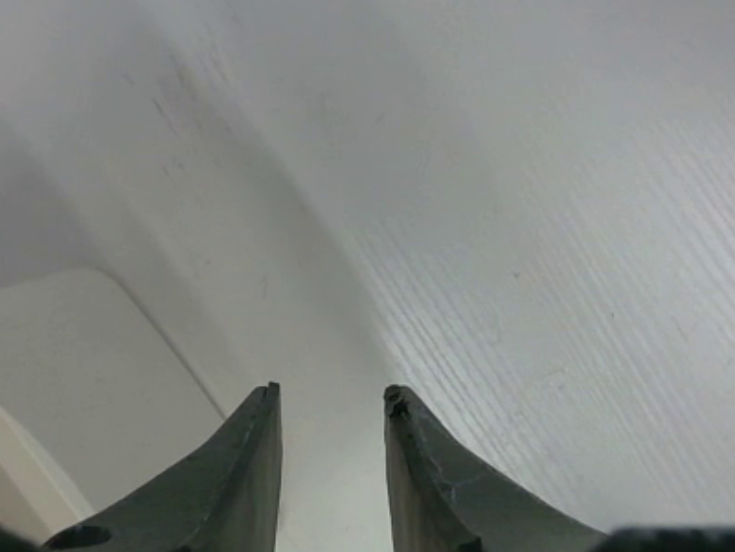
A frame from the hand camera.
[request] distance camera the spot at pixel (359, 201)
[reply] 12.6 inches
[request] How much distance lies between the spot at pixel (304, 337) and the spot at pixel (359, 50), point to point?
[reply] 5.2 inches
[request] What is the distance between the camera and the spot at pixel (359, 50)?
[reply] 11.9 inches
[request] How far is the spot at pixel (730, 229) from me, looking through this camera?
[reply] 10.9 inches
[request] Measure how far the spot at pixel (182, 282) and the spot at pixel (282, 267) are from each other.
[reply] 2.2 inches
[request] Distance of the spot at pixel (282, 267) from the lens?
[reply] 13.3 inches
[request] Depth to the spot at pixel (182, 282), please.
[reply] 14.1 inches
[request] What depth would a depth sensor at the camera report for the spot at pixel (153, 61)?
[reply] 13.1 inches
